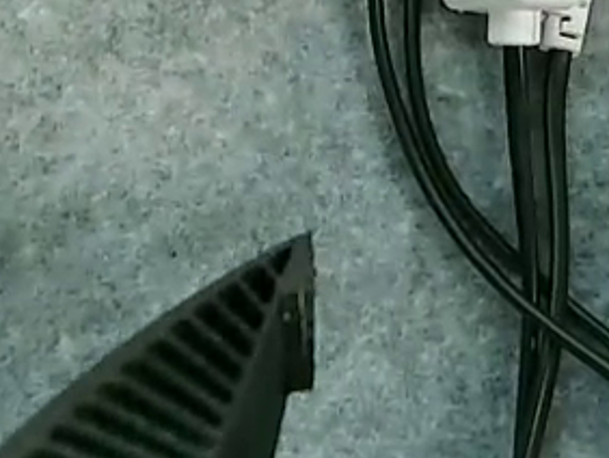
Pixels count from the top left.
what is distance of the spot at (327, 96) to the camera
Roughly 21.3 centimeters.
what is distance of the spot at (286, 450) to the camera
Roughly 20.5 centimeters.
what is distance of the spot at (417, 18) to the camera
Roughly 20.7 centimeters.
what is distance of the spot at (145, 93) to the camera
Roughly 21.7 centimeters.
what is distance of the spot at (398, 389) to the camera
Roughly 20.4 centimeters.
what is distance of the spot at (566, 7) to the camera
Roughly 19.2 centimeters.
